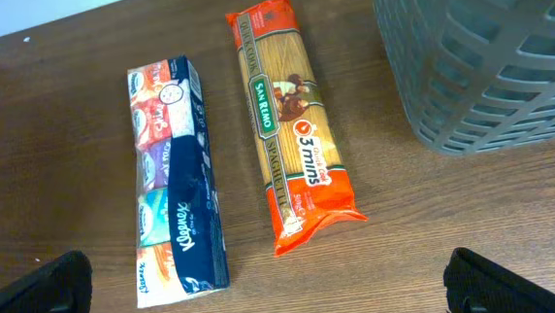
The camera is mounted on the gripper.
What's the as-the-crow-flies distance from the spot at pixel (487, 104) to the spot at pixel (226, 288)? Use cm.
~28.4 cm
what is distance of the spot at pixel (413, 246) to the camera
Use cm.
~29.9 cm
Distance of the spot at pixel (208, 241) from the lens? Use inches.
~11.8 in
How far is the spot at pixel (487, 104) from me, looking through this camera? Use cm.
~17.4 cm
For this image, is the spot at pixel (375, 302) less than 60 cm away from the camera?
yep
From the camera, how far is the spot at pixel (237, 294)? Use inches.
~12.7 in
